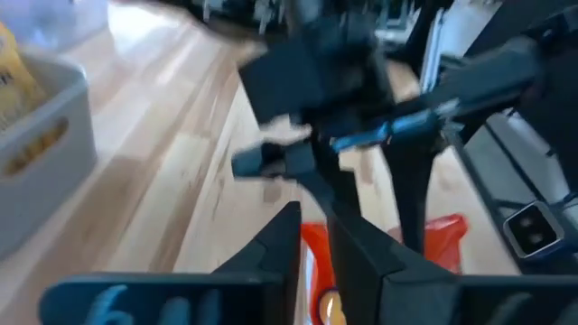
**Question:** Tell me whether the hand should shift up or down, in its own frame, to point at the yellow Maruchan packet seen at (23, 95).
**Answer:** Up

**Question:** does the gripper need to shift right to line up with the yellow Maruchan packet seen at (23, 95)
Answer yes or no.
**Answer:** No

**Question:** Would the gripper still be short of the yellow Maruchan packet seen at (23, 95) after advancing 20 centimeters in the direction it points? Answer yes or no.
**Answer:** No

